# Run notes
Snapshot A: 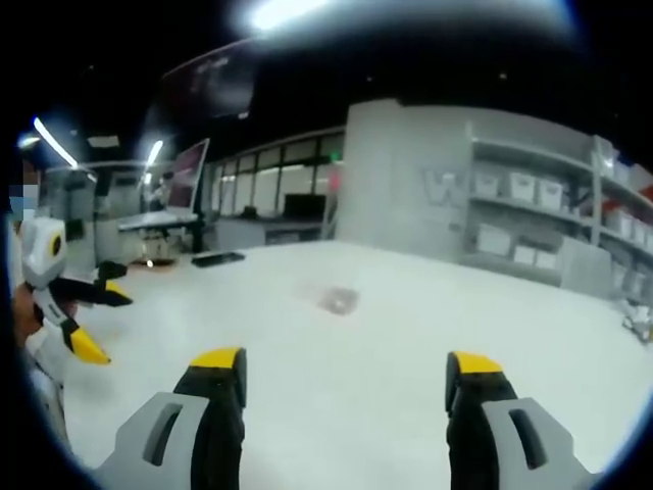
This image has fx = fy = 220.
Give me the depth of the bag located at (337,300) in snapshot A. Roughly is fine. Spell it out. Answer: three hundred eighty-four millimetres
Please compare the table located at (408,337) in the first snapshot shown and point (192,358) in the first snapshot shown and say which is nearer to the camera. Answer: point (192,358) in the first snapshot shown
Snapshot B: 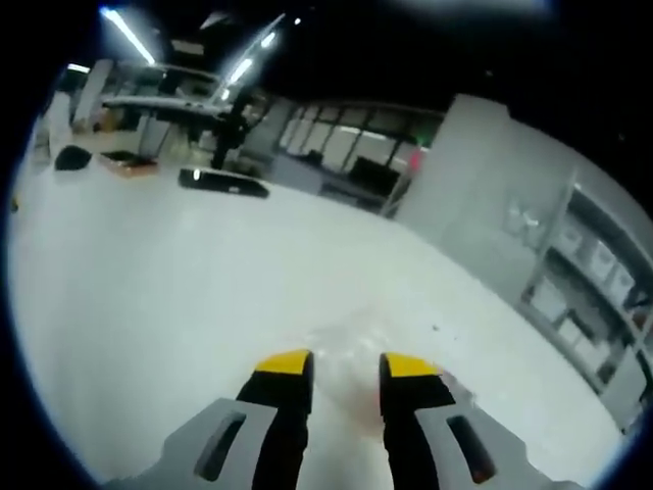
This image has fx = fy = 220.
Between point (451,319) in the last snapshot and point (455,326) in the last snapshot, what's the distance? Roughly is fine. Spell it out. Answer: nineteen millimetres
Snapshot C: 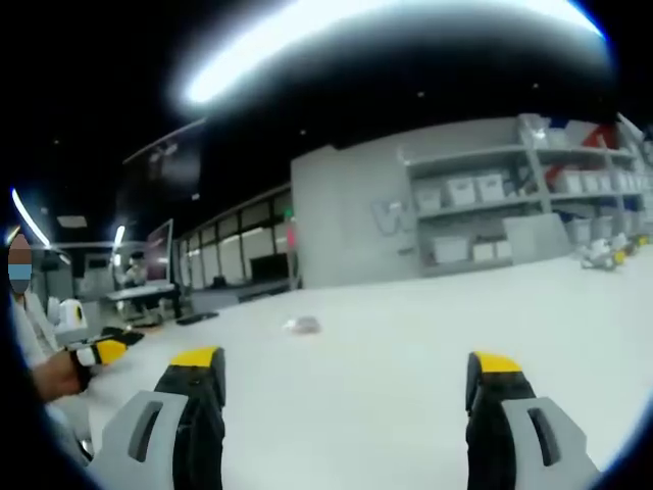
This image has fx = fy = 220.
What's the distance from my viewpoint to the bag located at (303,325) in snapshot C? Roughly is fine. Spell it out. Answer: four hundred forty-eight millimetres
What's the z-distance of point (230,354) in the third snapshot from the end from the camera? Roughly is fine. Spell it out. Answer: eighty-nine millimetres
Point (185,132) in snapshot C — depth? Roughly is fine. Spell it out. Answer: five hundred ninety-two millimetres
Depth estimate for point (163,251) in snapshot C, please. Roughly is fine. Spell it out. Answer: six hundred millimetres
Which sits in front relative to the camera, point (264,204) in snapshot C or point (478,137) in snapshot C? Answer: point (478,137) in snapshot C
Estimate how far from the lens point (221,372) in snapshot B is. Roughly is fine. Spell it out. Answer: eighty-six millimetres
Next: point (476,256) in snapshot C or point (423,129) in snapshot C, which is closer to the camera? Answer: point (476,256) in snapshot C
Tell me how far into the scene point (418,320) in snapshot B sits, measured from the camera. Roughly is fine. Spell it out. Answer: two hundred thirty-two millimetres
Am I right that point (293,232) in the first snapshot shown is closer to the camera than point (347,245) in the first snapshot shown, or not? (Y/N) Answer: N
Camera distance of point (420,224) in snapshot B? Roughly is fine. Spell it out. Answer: two thousand four hundred one millimetres
